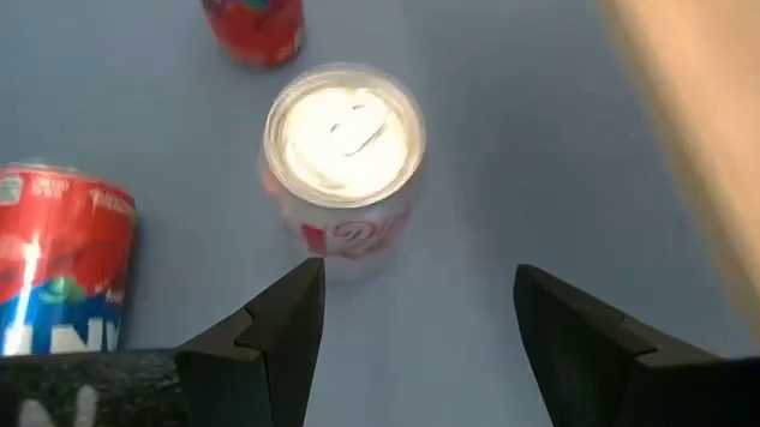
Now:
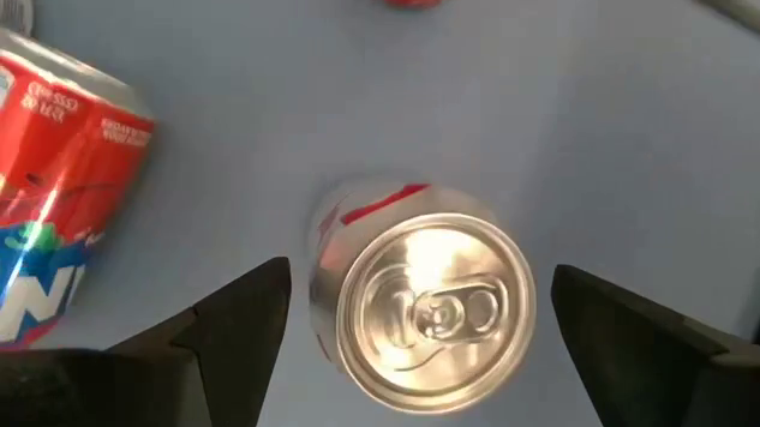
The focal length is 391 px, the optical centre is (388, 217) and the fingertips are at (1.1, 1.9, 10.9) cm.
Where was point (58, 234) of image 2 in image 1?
[79, 284]
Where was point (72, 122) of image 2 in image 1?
[68, 196]
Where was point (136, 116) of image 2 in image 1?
[114, 188]
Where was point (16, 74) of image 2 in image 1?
[23, 177]
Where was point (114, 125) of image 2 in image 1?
[99, 194]
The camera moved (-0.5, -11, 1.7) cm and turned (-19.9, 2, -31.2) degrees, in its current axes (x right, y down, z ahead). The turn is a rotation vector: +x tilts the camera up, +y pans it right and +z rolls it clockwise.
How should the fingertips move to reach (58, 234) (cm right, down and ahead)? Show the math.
Same point in image 1: (79, 284)
Lens distortion: small
With the camera's turn undone = (79, 284) rotated by (19.9, -2, 31.2) degrees = (80, -41)
Disparity in y = -41 - 234 = -275 px
Pixels from centre = -41 - 217 = -258 px
Depth = (focal length * move down - pixels from centre * move ahead) / disparity = (391 * (-11) - (-258) * 1.7) / (-275) = (-4301 - (-438.6)) / (-275) = -3862.4 / (-275) = 14.0 cm
Right of the camera ~ -12.0 cm
Down from the camera ~ 0.6 cm
Offset = (right, down, depth) - fingertips = (-12.0, 0.6, 14.0) - (1.1, 1.9, 10.9) = (-13.1, -1.3, 3.1) cm
Between the fingers? no
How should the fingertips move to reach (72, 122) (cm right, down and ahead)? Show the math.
Same point in image 1: (68, 196)
Lens distortion: small
With the camera's turn undone = (68, 196) rotated by (19.9, -2, 31.2) degrees = (96, -157)
Disparity in y = -157 - 122 = -279 px
Pixels from centre = -157 - 217 = -374 px
Depth = (focal length * move down - pixels from centre * move ahead) / disparity = (391 * (-11) - (-374) * 1.7) / (-279) = (-4301 - (-635.8)) / (-279) = -3665.2 / (-279) = 13.1 cm
Right of the camera ~ -10.8 cm
Down from the camera ~ -3.2 cm
Offset = (right, down, depth) - fingertips = (-10.8, -3.2, 13.1) - (1.1, 1.9, 10.9) = (-11.9, -5.1, 2.2) cm
Between the fingers? no
